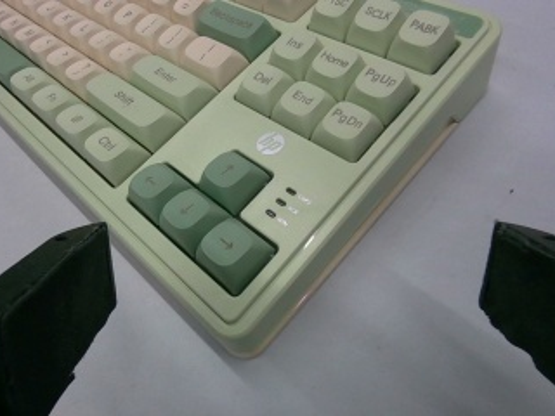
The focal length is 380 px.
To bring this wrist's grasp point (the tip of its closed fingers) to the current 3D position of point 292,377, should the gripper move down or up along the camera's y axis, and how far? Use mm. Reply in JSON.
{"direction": "down", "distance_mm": 46}

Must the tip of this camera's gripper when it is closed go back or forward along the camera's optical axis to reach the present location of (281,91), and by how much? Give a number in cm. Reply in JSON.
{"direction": "forward", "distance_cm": 2.6}

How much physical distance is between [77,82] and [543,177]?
0.192 metres

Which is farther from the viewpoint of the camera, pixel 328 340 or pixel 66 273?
pixel 328 340

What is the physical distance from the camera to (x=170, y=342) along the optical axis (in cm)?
12.6

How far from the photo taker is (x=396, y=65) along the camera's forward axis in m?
0.132

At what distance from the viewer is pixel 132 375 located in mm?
122

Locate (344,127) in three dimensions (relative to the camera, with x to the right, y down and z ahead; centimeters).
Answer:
(2.2, -2.6, 12.4)

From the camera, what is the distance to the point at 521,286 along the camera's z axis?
0.079m

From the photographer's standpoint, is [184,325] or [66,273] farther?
[184,325]

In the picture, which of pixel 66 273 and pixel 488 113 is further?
pixel 488 113

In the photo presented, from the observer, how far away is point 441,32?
0.432 feet

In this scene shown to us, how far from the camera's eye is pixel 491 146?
152mm

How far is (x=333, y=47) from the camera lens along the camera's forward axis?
139 mm

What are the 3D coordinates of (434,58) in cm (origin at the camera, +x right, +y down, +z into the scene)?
(5.5, -5.3, 13.4)

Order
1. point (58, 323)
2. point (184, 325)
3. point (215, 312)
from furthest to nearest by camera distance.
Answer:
point (184, 325) > point (215, 312) > point (58, 323)

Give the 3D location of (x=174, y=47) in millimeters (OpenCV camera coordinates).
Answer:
(-45, -70, 162)

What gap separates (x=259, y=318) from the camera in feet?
0.351

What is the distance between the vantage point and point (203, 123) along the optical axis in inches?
5.64

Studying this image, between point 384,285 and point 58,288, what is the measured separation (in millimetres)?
98

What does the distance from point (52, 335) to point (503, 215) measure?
0.460ft

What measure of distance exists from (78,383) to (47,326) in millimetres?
73

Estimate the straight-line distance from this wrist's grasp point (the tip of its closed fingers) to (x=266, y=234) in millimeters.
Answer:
8

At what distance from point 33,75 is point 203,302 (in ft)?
0.470

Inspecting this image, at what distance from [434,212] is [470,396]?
0.061m

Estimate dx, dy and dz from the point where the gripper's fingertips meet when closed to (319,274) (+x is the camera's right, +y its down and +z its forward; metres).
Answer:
(0.010, 0.016, 0.013)

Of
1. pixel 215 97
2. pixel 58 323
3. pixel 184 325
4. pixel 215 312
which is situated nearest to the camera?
pixel 58 323
